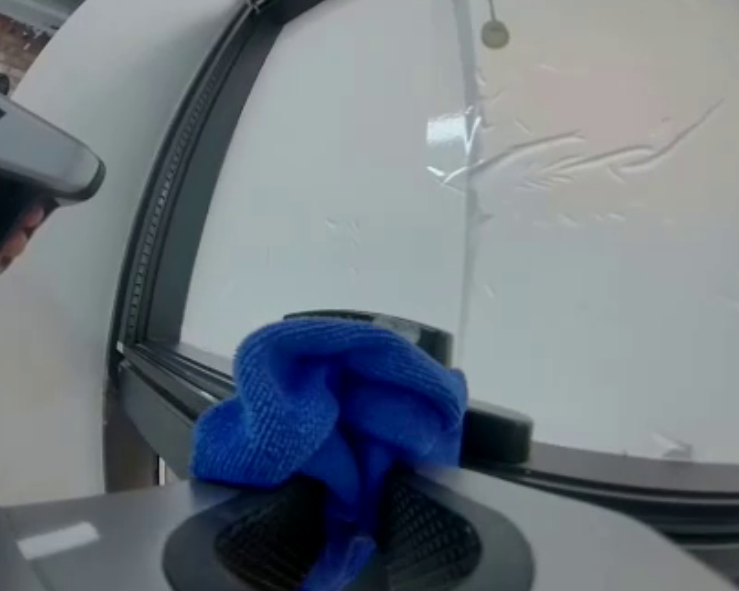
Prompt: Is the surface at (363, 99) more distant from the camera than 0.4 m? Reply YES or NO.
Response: NO

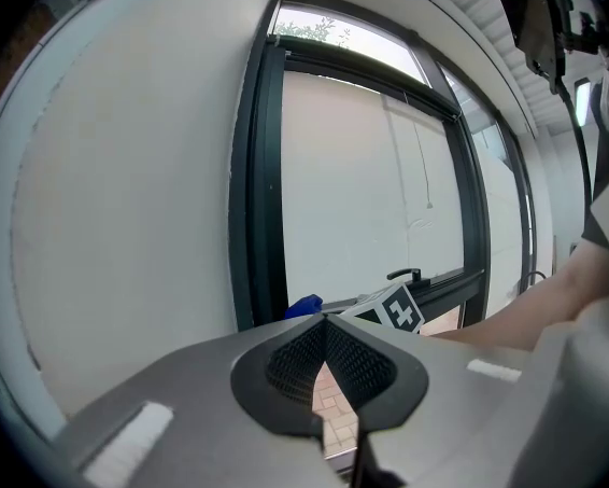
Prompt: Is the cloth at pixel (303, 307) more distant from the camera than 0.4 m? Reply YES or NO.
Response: NO

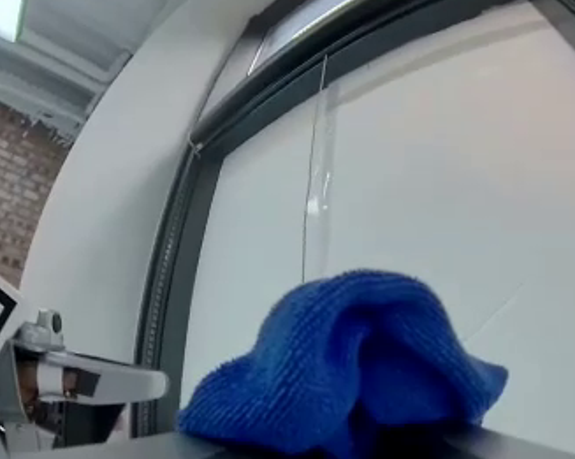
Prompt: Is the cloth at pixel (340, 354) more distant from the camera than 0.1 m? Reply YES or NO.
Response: NO

